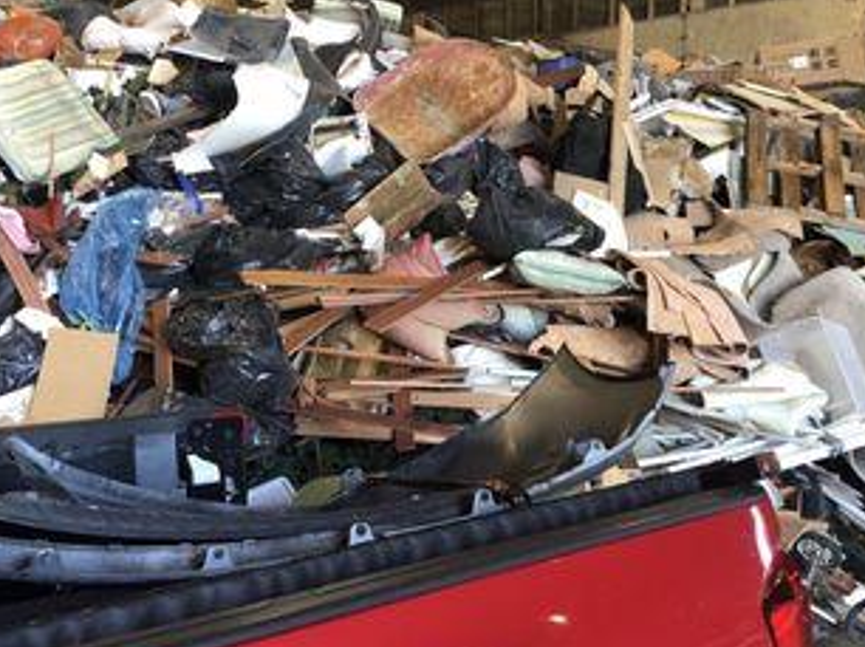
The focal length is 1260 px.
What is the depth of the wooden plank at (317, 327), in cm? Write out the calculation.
Endpoints: (284, 350), (353, 309)
Physical span ≈ 33.1 cm
Apparent span = √((353 − 284)² + (350 − 309)²) = 80 px
Depth = focal length × physical span / apparent span = 1260 × 33.1 / 80 = 521.3 cm
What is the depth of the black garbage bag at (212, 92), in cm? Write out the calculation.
Endpoints: (208, 63), (208, 122)
Physical span ≈ 27.6 cm
Apparent span = 122 − 63 = 59 px
Depth = focal length × physical span / apparent span = 1260 × 27.6 / 59 = 589.4 cm
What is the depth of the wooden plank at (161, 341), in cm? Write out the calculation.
Endpoints: (161, 298), (166, 397)
Physical span ≈ 39.4 cm
Apparent span = √((166 − 161)² + (397 − 298)²) = 99 px
Depth = focal length × physical span / apparent span = 1260 × 39.4 / 99 = 501.5 cm
